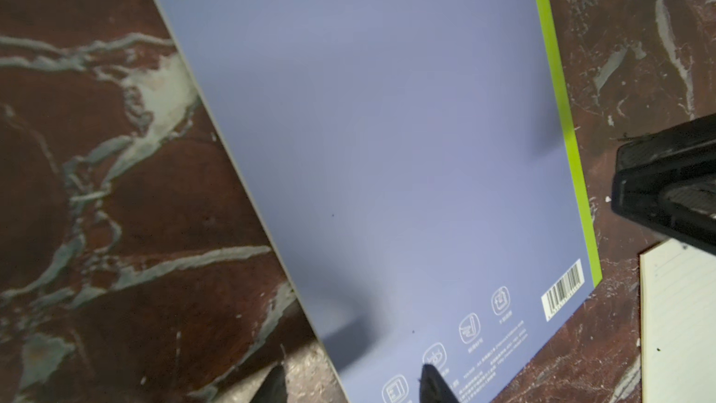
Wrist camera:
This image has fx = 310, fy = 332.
- How much space is there between your fingertips and the violet notebook at pixel 367,42? Tell me briefly.
- About 10.2 cm straight-line.
